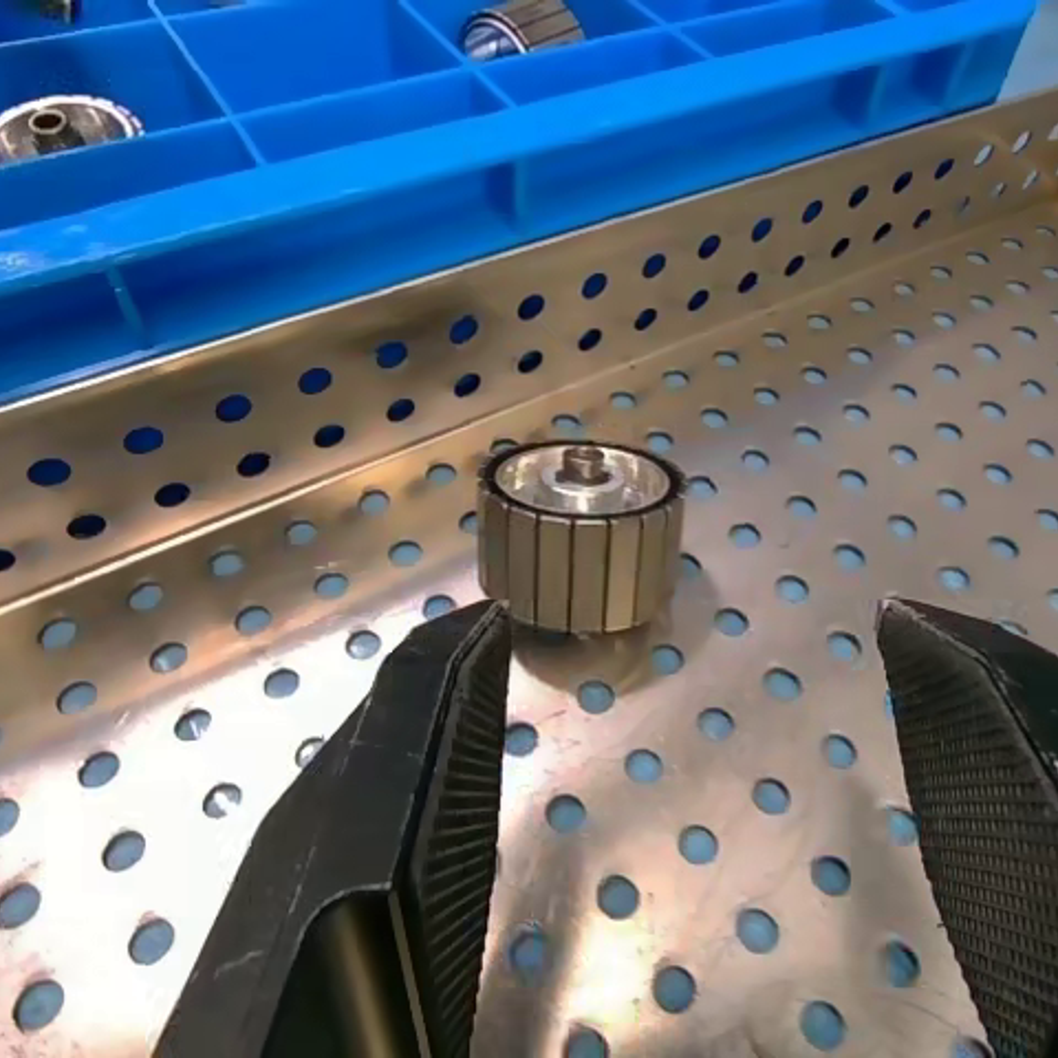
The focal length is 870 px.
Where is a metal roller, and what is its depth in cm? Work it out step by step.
Pixel: (576, 516)
Endpoints: (479, 537), (679, 537)
Apparent size = 679 - 479 = 200 px
Actual size: about 3.3 cm
Distance = focal length * actual size / apparent size = 870 * 3.3 / 200 = 14.4 cm
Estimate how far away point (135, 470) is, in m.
0.148
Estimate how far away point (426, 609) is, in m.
0.157
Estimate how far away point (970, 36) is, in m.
0.200
